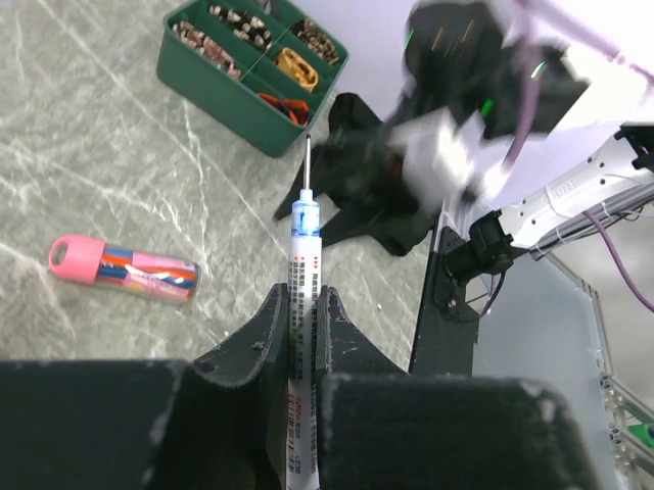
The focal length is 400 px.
- Depth reading at the surface at <421, 63>, in inches? Number only.
= 12
- Taking 10 inches as the threshold, is the surface at <99, 173> beyond it from the camera? True or false?
= True
- How far are the surface at <164, 228> and the surface at <44, 226> from each other, in inches? Number only.
= 5
- How far does the surface at <164, 228> lie from the point of view of this shot, in inches? Number only.
= 18
- Find the real distance, not the image one, between the surface at <499, 311> and the surface at <185, 204>. (in inches) Number only.
= 24
- What is the true 3D distance from the surface at <421, 63> to the surface at <99, 173>, in inches? Number only.
= 14
